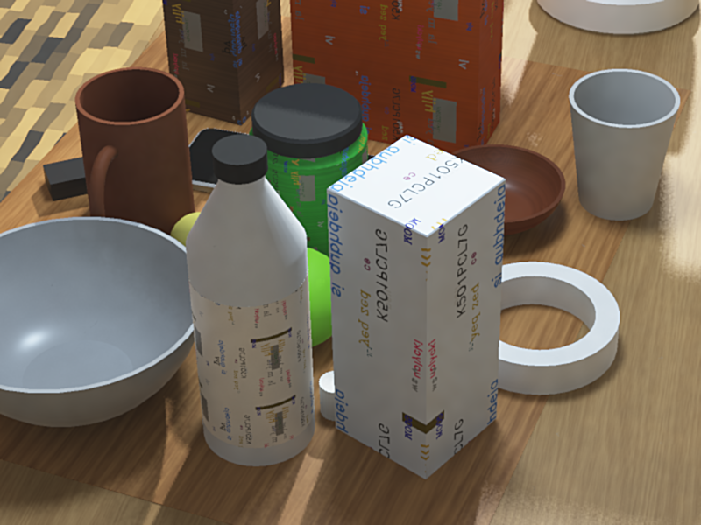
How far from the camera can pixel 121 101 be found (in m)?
1.229

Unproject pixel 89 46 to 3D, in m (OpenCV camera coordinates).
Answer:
(-0.406, -0.336, 2.757)

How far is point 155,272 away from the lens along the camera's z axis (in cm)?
115.2

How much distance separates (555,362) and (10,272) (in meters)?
0.358

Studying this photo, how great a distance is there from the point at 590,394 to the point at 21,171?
1522 mm

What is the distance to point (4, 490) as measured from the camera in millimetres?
1053

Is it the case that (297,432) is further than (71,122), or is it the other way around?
(71,122)

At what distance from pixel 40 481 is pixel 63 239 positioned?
0.587 ft

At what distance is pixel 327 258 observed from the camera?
3.730 ft

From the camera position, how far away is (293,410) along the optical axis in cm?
104.9

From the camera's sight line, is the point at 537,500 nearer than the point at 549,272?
Yes

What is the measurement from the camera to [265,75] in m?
1.377

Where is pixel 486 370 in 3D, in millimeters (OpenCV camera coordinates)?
(81, 65, 1057)

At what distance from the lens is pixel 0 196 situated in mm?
2439

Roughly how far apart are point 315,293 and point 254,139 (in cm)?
16.6

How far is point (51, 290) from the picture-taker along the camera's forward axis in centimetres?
116.5
